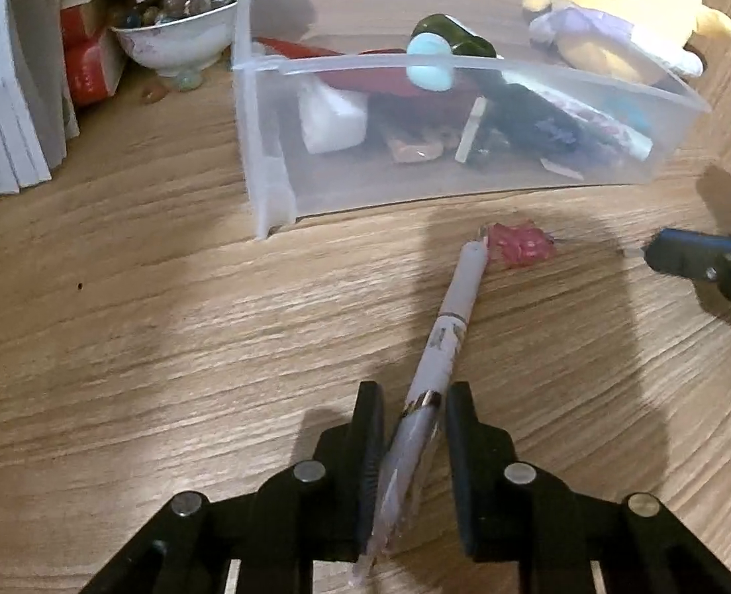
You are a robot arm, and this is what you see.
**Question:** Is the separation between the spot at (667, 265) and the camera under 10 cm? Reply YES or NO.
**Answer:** NO

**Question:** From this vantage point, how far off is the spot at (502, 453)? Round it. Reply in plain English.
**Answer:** It's about 8 cm away.

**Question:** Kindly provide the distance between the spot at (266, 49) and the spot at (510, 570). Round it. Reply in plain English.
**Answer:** They're about 20 cm apart.

